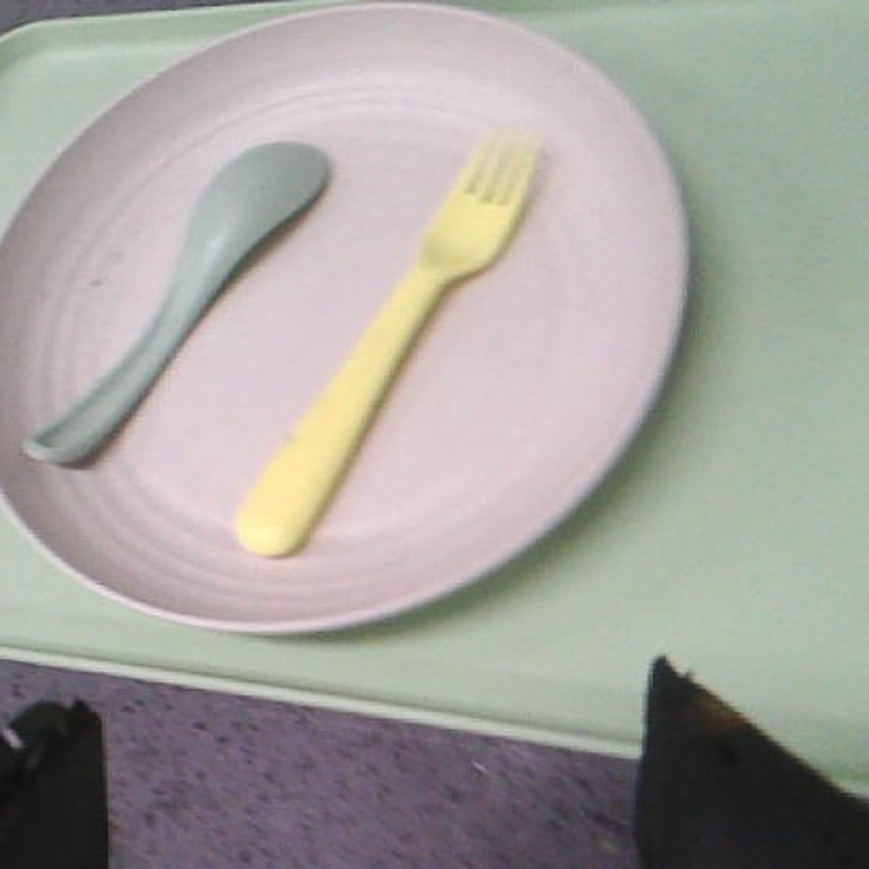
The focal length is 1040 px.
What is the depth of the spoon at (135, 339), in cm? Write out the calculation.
Real span: about 14.5 cm
Edge pixels: (35, 457), (302, 144)
Apparent span = sqrt((302 - 35)^2 + (457 - 144)^2) = 411 px
Distance = focal length * real span / apparent span = 1040 * 14.5 / 411 = 36.7 cm
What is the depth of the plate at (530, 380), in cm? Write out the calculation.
Real span: about 22.0 cm
Edge pixels: (6, 508), (650, 132)
Apparent span = sqrt((650 - 6)^2 + (508 - 132)^2) = 746 px
Distance = focal length * real span / apparent span = 1040 * 22.0 / 746 = 30.7 cm
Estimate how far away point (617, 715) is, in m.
0.26
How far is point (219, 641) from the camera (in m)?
0.30
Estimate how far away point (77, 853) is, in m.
0.10
